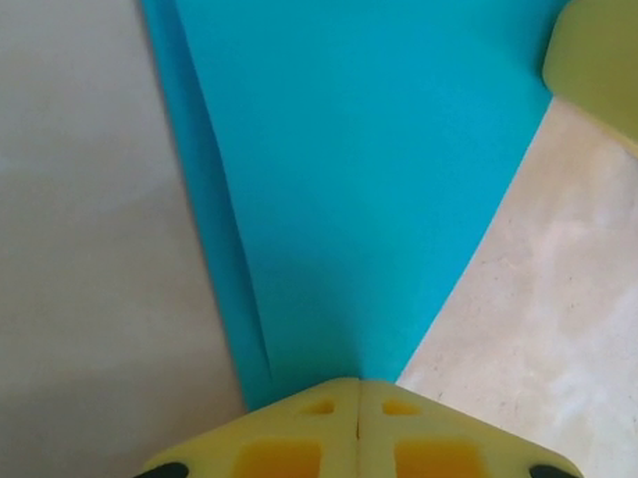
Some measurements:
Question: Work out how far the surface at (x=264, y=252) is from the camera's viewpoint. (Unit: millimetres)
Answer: 83

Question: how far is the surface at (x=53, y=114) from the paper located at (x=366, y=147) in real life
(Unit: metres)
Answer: 0.043

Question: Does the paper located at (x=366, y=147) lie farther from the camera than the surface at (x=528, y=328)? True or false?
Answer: False.

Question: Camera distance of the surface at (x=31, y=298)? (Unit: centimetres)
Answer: 7.2

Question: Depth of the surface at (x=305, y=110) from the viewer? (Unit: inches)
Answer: 3.1

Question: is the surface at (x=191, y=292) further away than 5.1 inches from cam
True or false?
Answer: False.

